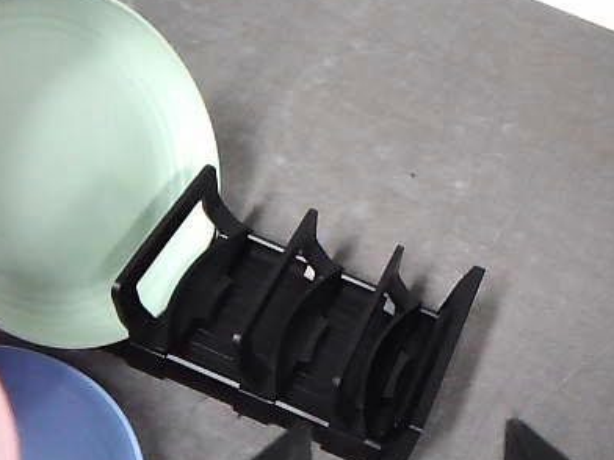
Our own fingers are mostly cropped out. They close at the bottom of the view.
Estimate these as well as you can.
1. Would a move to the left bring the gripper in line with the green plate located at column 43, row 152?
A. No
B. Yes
B
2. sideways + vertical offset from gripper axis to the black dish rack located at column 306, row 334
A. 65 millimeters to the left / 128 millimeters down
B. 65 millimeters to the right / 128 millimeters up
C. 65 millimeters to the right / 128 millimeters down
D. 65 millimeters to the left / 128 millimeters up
A
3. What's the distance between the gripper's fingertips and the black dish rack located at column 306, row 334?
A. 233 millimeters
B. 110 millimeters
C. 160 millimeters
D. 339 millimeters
D
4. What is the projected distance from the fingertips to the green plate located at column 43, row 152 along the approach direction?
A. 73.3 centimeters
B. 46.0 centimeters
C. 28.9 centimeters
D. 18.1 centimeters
C
